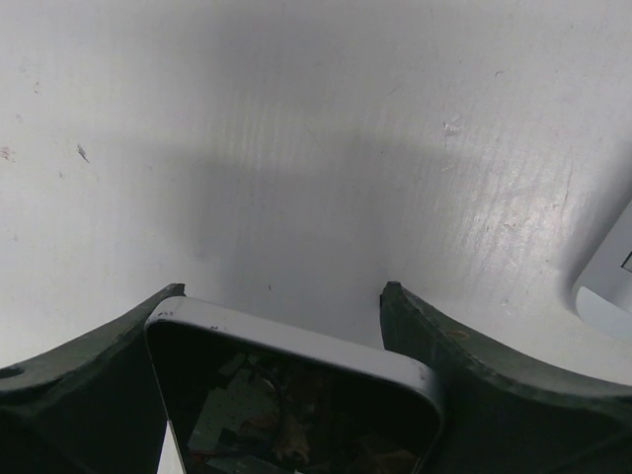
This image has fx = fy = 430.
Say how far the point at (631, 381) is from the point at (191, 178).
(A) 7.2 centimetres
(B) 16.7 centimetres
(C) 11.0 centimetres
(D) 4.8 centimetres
(B)
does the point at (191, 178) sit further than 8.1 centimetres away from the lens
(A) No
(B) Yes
(B)
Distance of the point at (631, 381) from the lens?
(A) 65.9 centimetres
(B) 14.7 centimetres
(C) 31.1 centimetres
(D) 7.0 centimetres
(B)
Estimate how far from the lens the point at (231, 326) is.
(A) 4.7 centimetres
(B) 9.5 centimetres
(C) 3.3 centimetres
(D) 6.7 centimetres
(B)
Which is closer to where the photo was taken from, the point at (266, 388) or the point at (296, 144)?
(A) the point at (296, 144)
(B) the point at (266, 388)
(B)
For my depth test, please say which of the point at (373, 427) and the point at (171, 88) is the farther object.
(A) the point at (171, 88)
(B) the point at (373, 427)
(A)
